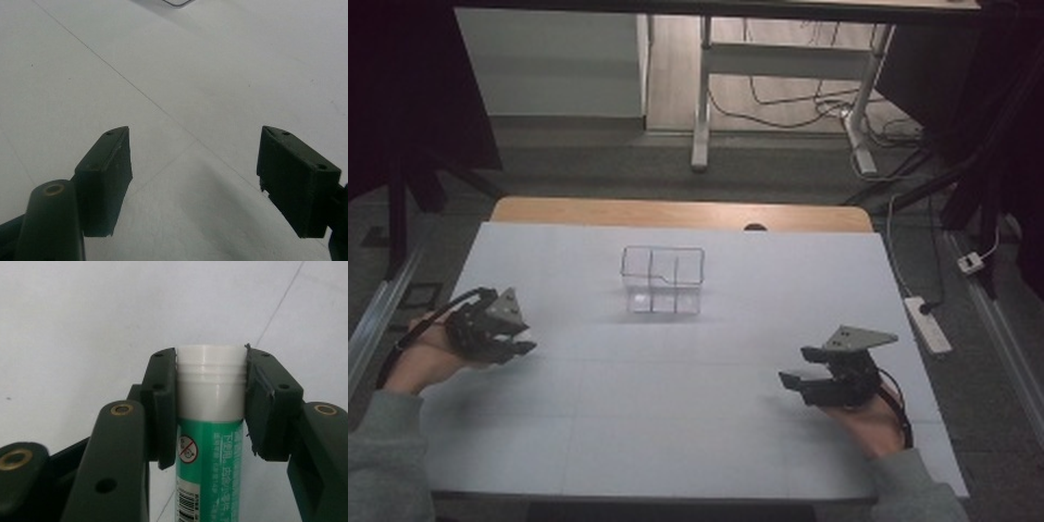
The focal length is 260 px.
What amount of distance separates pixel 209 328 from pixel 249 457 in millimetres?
78

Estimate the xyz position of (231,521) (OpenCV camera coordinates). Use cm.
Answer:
(2.1, 4.7, 9.3)

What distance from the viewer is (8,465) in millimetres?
61

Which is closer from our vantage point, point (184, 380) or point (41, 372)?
point (184, 380)

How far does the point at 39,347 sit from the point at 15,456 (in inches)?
5.49

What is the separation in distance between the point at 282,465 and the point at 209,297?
0.106 m

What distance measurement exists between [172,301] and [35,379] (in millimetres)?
106

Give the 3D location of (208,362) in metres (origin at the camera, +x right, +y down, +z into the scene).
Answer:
(0.012, -0.010, 0.089)

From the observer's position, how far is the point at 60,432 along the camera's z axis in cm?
17.2

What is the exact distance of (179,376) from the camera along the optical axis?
0.096 metres

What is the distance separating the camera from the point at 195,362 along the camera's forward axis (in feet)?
0.297

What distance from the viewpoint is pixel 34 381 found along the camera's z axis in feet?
0.598

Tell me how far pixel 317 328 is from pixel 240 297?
47 millimetres

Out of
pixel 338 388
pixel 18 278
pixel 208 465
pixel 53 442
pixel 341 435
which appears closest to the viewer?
pixel 341 435

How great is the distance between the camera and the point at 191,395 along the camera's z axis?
0.301 feet

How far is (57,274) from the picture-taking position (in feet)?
0.619

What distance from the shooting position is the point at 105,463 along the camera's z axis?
60 mm

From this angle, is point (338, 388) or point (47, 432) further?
point (47, 432)

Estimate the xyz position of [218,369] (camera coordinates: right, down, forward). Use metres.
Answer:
(0.015, -0.007, 0.089)

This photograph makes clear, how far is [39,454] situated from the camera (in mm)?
64

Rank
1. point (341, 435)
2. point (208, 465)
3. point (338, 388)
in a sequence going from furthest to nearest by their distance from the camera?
1. point (338, 388)
2. point (208, 465)
3. point (341, 435)

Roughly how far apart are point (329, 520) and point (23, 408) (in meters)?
0.186

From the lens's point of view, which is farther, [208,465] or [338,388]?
[338,388]
